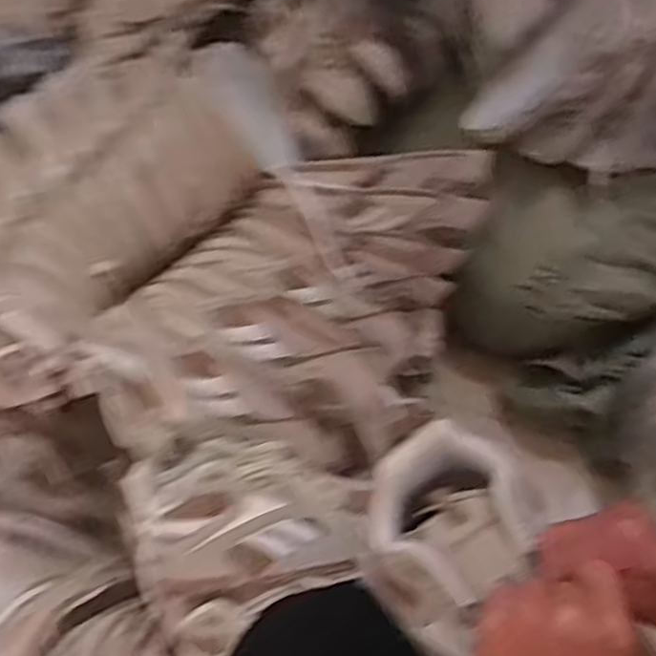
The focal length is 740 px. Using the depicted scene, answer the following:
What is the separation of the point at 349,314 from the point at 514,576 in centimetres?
37.5

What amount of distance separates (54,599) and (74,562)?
0.090 metres

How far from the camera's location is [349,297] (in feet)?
2.398

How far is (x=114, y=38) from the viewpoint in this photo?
1.081m

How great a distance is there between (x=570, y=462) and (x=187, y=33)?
0.758m

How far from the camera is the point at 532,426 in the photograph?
888mm

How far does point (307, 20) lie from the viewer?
1011 millimetres

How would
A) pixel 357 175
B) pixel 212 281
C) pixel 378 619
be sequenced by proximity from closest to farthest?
1. pixel 378 619
2. pixel 212 281
3. pixel 357 175

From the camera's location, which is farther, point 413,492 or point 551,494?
point 551,494

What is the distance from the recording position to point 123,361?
63.9 centimetres

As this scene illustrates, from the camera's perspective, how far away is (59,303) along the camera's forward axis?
71.0 cm

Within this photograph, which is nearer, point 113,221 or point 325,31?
point 113,221

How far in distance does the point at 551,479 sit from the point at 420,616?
52.0cm

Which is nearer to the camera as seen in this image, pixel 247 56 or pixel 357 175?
pixel 357 175

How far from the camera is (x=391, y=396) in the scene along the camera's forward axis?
815 millimetres

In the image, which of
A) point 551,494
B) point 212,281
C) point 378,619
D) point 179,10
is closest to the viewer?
point 378,619

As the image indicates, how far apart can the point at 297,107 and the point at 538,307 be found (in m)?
0.393

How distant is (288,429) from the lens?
72.3 cm

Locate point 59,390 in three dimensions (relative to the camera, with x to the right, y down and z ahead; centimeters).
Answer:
(-23.8, 6.0, 71.2)

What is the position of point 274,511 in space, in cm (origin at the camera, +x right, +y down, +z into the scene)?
(-4.3, 15.5, 61.6)

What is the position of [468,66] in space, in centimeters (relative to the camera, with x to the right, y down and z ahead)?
(17.6, -31.6, 92.9)

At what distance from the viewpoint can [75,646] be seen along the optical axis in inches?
25.98

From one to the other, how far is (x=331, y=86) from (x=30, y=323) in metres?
0.482
